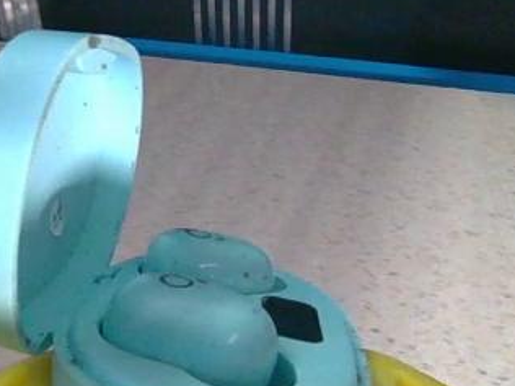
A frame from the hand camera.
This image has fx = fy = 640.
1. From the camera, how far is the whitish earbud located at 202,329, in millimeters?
71 millimeters
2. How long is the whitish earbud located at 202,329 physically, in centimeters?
2.1 centimeters
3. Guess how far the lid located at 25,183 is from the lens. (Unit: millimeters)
60 millimeters
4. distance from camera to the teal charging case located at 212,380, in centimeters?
6.8 centimeters
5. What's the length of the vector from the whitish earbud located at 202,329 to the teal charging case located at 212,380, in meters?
0.006 meters
